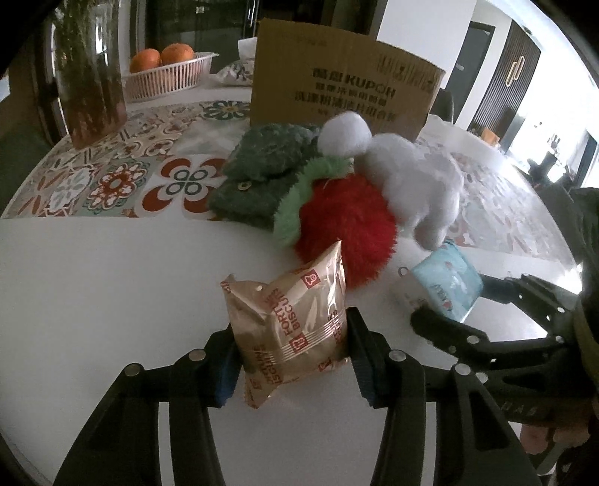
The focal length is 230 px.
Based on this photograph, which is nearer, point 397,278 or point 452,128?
point 397,278

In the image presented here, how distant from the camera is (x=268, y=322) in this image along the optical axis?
7.5cm

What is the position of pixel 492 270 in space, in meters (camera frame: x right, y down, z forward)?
(0.228, 0.018, 0.196)

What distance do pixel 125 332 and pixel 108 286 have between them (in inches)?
1.61

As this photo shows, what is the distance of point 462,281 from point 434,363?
0.062m

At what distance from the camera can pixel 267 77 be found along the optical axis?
0.202 meters

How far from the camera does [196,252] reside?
0.509 ft

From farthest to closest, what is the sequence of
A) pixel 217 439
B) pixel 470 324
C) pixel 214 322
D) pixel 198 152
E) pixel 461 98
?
pixel 461 98 > pixel 198 152 > pixel 470 324 > pixel 214 322 > pixel 217 439

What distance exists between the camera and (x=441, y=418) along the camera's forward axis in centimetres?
5.0

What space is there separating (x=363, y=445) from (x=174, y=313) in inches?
5.66

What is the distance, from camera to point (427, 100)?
0.211 m

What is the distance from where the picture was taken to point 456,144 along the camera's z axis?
0.432 m

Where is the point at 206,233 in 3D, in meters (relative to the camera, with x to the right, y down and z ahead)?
(-0.069, -0.016, 0.166)

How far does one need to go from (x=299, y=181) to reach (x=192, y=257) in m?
0.091

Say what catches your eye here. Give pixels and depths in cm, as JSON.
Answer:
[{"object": "red fluffy strawberry plush", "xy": [344, 228], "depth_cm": 12.3}, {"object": "patterned table runner", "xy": [112, 176], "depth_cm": 19.0}, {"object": "gold biscuit packet", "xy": [288, 318], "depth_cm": 7.8}, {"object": "open cardboard box", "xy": [344, 86], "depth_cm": 21.2}]

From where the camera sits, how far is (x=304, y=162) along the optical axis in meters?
0.165

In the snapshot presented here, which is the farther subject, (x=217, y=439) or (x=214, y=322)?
(x=214, y=322)

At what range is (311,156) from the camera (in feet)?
0.549
